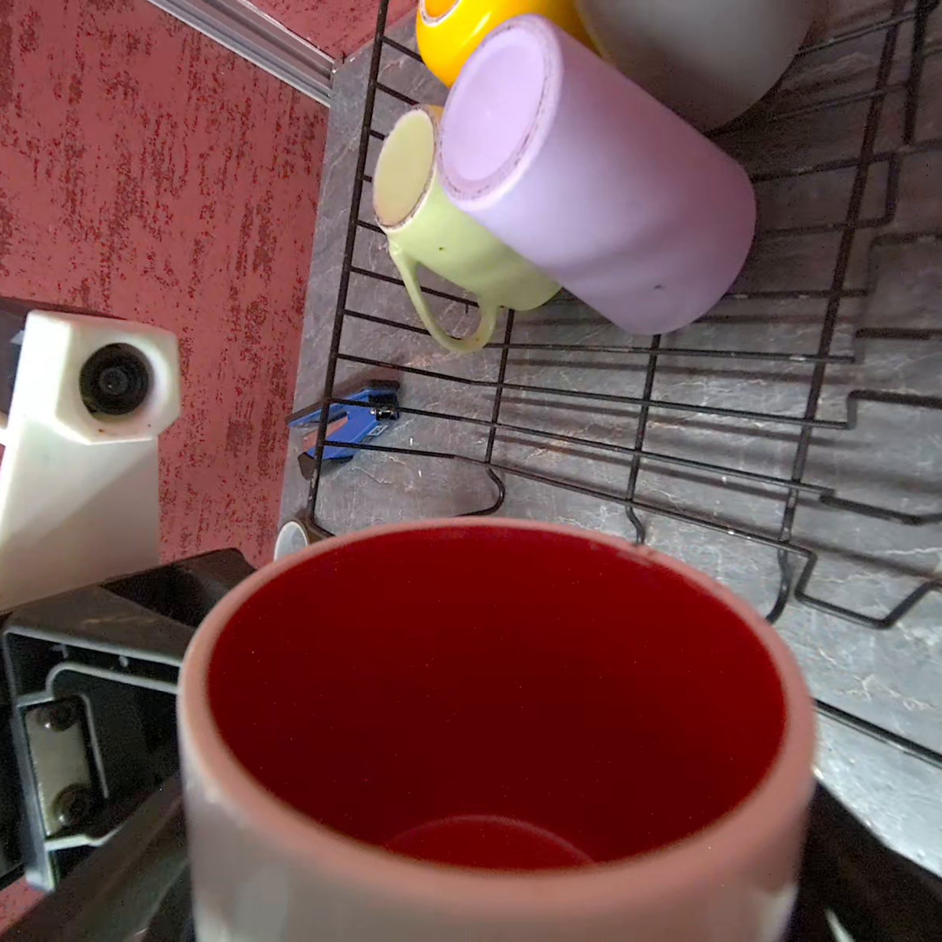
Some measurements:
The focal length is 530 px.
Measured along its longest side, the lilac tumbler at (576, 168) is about 14 cm.
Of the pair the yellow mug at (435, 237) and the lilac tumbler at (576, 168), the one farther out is the yellow mug.
